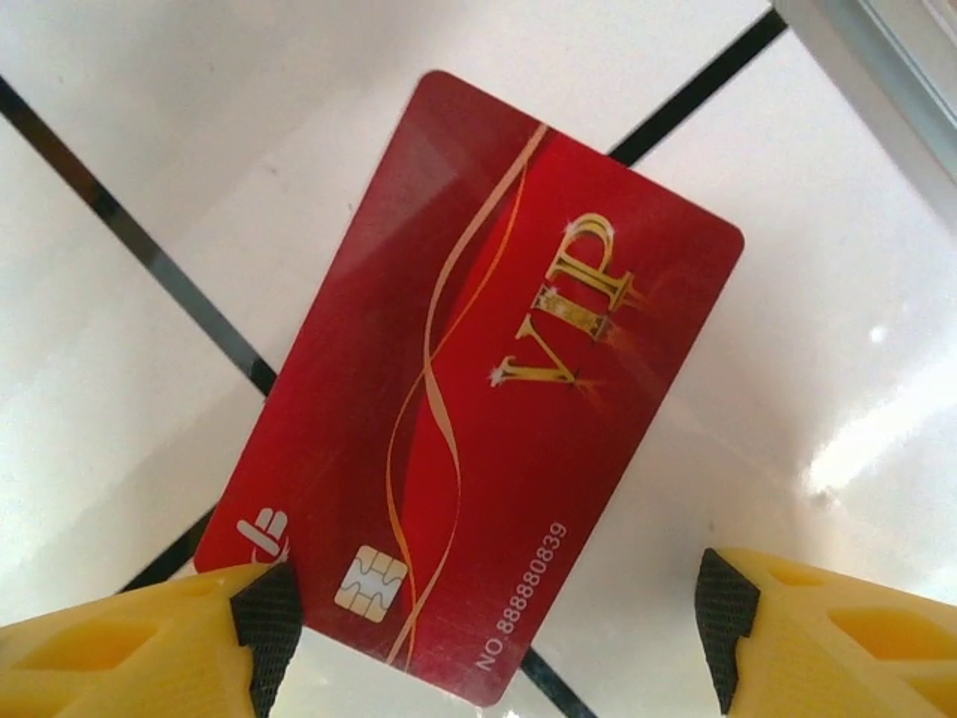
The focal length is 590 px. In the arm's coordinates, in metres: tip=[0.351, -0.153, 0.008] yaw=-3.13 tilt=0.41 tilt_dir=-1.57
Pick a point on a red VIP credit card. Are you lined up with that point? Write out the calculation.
Red VIP credit card: pixel (516, 298)
Spot straight below the gripper: (491, 582)
Gap right in the image ≈ 0.006 m
Gap up in the image ≈ 0.045 m
Image right, in the arm's axes = (cos(yaw), sin(yaw)) = (cos(-3.13), sin(-3.13)) = (-1.000, -0.012)
Image up, in the arm's axes = (-sin(yaw), cos(yaw)) = (0.012, -1.000)
Move = gap right × image right + gap up × image up = 0.006 × (-1.000, -0.012) + 0.045 × (0.012, -1.000) = (-0.005, -0.045) m
Target = tip + move = (0.351, -0.153) + (-0.005, -0.045) = (0.346, -0.198) m
Length of the move = √((-0.005)² + (-0.045)²) = 0.045 m
Lined up (within 0.02 m)? 0.045 ≥ 0.02, so no
